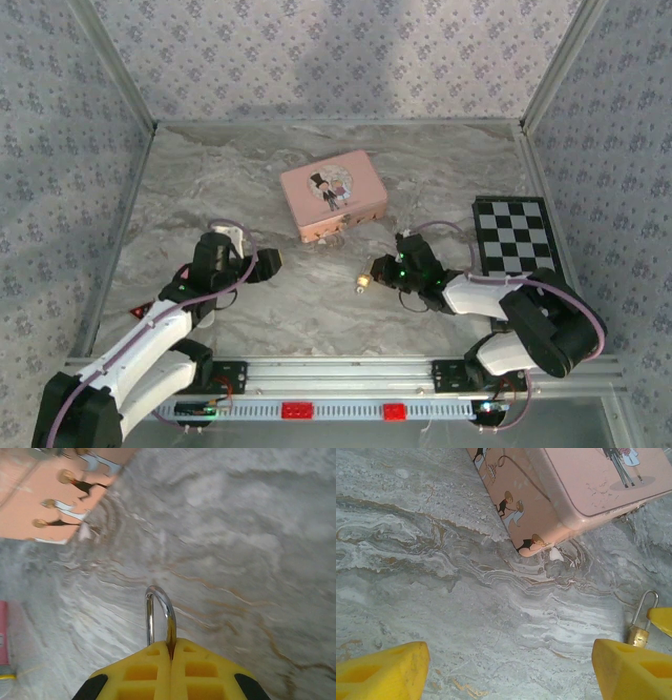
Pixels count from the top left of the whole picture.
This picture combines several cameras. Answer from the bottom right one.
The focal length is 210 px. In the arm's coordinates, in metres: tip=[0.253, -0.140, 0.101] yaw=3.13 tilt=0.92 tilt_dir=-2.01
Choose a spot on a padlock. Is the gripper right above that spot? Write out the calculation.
Padlock: pixel (639, 629)
Where the gripper would land: (457, 651)
Error right in the image ~ 0.236 m
Error up in the image ~ 0.027 m
Image right, in the arm's axes = (cos(yaw), sin(yaw)) = (cos(3.13), sin(3.13)) = (-1.000, 0.012)
Image up, in the arm's axes = (-sin(yaw), cos(yaw)) = (-0.012, -1.000)
Move = error right * image right + error up * image up = 0.236 * (-1.000, 0.012) + 0.027 * (-0.012, -1.000) = (-0.236, -0.024) m
Goal = tip + move = (0.253, -0.140) + (-0.236, -0.024) = (0.017, -0.164) m
Distance to move = sqrt((-0.236)**2 + (-0.024)**2) = 0.237 m
Lined up (within 0.02 m)? 0.237 >= 0.02, so no
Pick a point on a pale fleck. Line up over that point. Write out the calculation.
Pale fleck: pixel (555, 554)
Where the gripper would land: (457, 651)
Error right in the image ~ 0.110 m
Error up in the image ~ 0.110 m
Image right, in the arm's axes = (cos(yaw), sin(yaw)) = (cos(3.13), sin(3.13)) = (-1.000, 0.012)
Image up, in the arm's axes = (-sin(yaw), cos(yaw)) = (-0.012, -1.000)
Move = error right * image right + error up * image up = 0.110 * (-1.000, 0.012) + 0.110 * (-0.012, -1.000) = (-0.111, -0.109) m
Goal = tip + move = (0.253, -0.140) + (-0.111, -0.109) = (0.142, -0.249) m
Distance to move = sqrt((-0.111)**2 + (-0.109)**2) = 0.156 m
Lined up before moving (within 0.02 m)? 0.156 >= 0.02, so no
